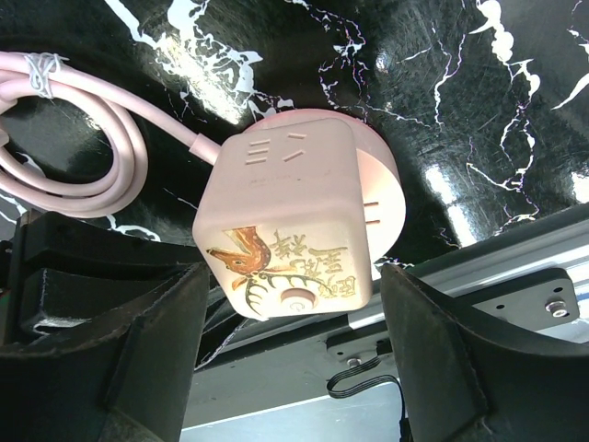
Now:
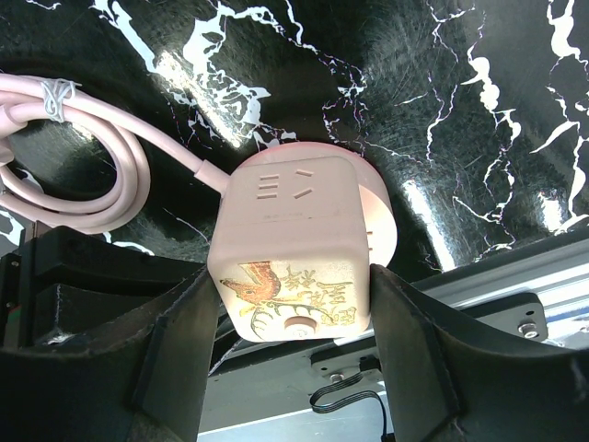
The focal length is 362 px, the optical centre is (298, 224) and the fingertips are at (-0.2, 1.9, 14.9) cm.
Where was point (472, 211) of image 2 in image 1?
[489, 179]
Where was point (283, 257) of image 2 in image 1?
[268, 221]
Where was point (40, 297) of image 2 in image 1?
[27, 282]
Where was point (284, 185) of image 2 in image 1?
[275, 149]
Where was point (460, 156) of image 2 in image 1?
[472, 116]
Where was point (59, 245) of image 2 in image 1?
[47, 230]
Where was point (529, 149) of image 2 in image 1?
[551, 105]
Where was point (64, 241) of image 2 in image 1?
[53, 227]
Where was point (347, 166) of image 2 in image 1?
[343, 127]
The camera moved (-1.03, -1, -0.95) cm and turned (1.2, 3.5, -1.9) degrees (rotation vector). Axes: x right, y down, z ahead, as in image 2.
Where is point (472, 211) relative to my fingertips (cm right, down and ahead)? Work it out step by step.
In image 1: (489, 179)
Lens distortion: small
With the camera's turn undone = (489, 179) rotated by (-1.2, -3.5, 1.9) degrees = (462, 194)
Shift in y = 194 - 211 = -17 px
Pixels from centre = 194 - 224 = -30 px
Depth = (focal length * move down - pixels from centre * move ahead) / shift = (362 * (-1) - (-30) * (-0.95)) / (-17) = (-362 - 28.5) / (-17) = -390.5 / (-17) = 23.0 cm
Right of the camera = (x - centre x) * depth / focal length = (472 - 298) * 23.0 / 362 = 11.1 cm
Down from the camera = (y - centre y) * depth / focal length = (211 - 224) * 23.0 / 362 = -0.8 cm
From the fingertips = (right, down, depth) - fingertips = (11.1, -0.8, 23.0) - (-0.2, 1.9, 14.9) = (11.3, -2.7, 8.1) cm
Between the fingers? no
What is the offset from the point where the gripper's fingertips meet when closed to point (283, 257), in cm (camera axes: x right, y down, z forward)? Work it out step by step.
In image 1: (268, 221)
Lens distortion: small
With the camera's turn undone = (268, 221) rotated by (-1.2, -3.5, 1.9) degrees = (246, 227)
Shift in x = 246 - 283 = -37 px
Pixels from centre = 246 - 298 = -52 px
Depth = (focal length * move right - pixels from centre * move ahead) / shift = (362 * (-1.03) - (-52) * (-0.95)) / (-37) = (-372.86 - 49.4) / (-37) = -422.26 / (-37) = 11.4 cm
Right of the camera = (x - centre x) * depth / focal length = (283 - 298) * 11.4 / 362 = -0.5 cm
Down from the camera = (y - centre y) * depth / focal length = (257 - 224) * 11.4 / 362 = 1.0 cm
From the fingertips = (right, down, depth) - fingertips = (-0.5, 1.0, 11.4) - (-0.2, 1.9, 14.9) = (-0.3, -0.9, -3.5) cm
Between the fingers? no
